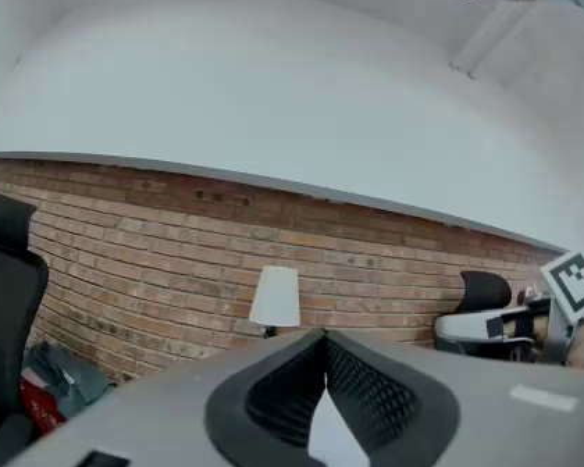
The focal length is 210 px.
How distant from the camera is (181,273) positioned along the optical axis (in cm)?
74.3

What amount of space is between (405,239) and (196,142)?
0.945 meters

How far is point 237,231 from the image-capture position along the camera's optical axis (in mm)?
798

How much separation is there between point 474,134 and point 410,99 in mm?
490

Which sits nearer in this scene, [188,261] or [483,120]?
[188,261]

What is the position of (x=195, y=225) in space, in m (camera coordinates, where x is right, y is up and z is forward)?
(-0.373, 0.028, 0.786)

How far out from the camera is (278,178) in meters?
0.712

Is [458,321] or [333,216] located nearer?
[458,321]

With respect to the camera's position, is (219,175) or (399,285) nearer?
(219,175)

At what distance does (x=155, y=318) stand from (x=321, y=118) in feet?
3.319

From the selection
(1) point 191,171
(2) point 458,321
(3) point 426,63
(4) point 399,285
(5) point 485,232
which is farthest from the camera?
(3) point 426,63

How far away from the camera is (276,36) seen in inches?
35.32

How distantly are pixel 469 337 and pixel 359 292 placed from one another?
65.3 centimetres

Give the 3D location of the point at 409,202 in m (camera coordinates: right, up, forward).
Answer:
(0.461, 0.124, 0.744)

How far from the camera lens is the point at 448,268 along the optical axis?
852mm

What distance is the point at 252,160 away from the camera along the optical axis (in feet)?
2.338

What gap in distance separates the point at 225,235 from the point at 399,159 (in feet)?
2.545

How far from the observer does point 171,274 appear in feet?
2.418

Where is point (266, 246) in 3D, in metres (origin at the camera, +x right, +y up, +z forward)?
(-0.098, -0.050, 0.796)

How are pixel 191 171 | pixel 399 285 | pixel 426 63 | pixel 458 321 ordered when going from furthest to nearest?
1. pixel 426 63
2. pixel 399 285
3. pixel 191 171
4. pixel 458 321

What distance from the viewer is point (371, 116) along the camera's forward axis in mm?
827

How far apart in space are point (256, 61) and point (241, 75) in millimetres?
129

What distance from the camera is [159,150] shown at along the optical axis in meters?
0.688
